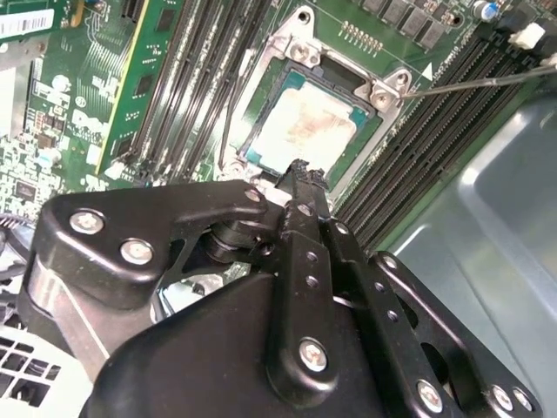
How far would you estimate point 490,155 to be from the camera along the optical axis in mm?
186

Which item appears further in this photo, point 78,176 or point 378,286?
point 78,176

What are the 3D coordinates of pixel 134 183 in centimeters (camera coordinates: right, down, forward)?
(-8.5, -1.4, 20.5)

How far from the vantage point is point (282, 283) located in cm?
7.9

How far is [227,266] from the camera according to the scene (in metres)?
0.109

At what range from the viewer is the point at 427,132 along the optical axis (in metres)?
0.180

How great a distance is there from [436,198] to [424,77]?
0.073m

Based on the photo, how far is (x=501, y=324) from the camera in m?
0.142

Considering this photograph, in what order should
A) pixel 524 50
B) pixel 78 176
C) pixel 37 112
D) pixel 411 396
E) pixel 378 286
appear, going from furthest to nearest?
pixel 78 176, pixel 37 112, pixel 524 50, pixel 378 286, pixel 411 396

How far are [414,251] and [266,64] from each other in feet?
0.450

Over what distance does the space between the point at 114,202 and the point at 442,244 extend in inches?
6.77

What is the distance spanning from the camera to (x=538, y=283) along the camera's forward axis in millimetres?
136

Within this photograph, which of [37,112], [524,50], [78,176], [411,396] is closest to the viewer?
[411,396]

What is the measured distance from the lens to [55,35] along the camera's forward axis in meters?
0.160

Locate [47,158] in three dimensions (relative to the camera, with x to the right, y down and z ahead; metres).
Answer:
(-0.130, -0.028, 0.194)

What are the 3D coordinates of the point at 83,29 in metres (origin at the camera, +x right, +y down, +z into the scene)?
(-0.089, -0.083, 0.158)

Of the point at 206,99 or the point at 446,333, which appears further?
the point at 206,99

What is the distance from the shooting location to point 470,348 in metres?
0.092

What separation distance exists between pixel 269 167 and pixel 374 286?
11.0 centimetres

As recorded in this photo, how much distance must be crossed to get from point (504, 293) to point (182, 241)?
136 millimetres

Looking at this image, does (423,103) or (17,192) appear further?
(17,192)

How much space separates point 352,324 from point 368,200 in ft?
0.425

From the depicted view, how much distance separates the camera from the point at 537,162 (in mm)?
161
